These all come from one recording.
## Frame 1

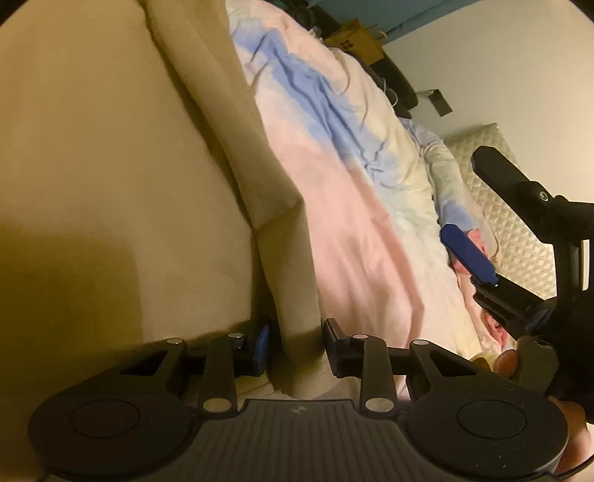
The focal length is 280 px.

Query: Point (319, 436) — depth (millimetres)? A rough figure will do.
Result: 48 millimetres
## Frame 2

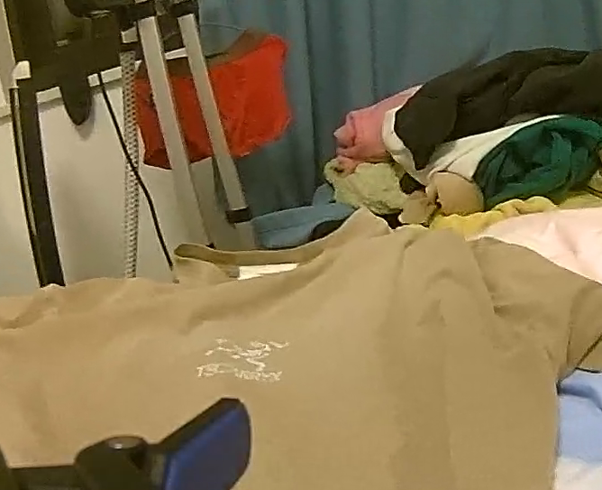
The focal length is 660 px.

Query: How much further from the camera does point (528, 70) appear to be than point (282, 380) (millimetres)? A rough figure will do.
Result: 656 millimetres
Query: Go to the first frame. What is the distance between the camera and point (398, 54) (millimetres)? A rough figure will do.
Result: 1299 millimetres
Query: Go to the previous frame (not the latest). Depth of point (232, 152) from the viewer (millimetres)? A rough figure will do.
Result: 130 millimetres
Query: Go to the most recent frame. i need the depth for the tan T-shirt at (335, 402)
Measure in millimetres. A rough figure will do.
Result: 385 millimetres
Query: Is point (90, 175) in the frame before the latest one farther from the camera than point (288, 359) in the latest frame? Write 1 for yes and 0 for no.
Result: 0
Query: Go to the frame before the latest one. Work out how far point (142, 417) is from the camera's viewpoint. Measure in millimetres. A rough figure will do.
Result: 47 millimetres
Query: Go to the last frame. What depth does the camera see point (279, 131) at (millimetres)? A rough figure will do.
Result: 1161 millimetres
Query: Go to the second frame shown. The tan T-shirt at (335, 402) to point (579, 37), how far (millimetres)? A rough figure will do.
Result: 1257 millimetres
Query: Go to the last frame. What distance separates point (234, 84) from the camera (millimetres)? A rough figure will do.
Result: 1151 millimetres
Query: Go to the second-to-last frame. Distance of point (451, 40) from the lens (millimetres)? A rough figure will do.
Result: 1071 millimetres
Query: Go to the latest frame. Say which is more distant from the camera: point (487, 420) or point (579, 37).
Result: point (579, 37)
